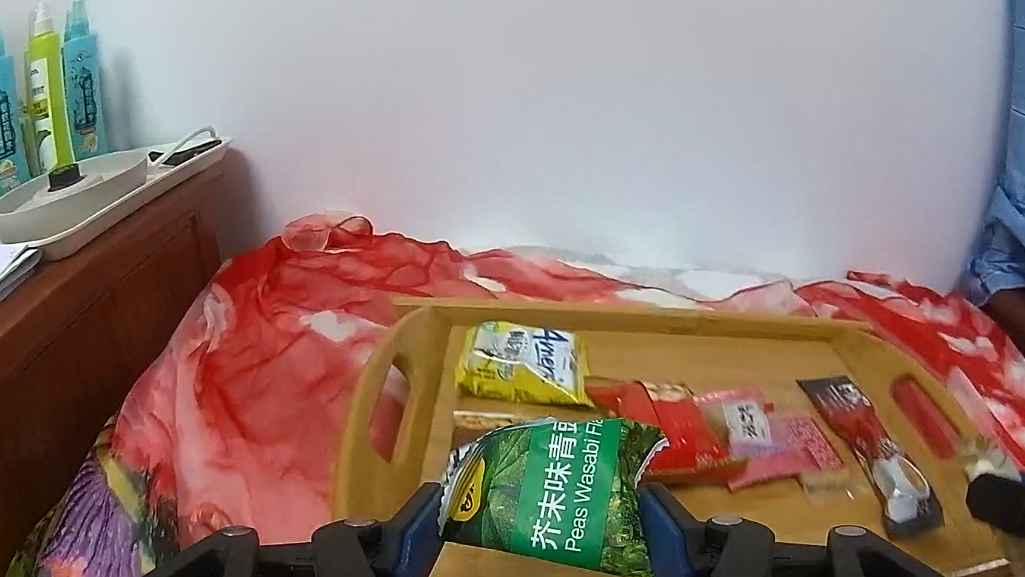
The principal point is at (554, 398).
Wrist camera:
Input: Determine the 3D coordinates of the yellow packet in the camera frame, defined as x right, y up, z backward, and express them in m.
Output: (-0.021, -0.002, -0.331)
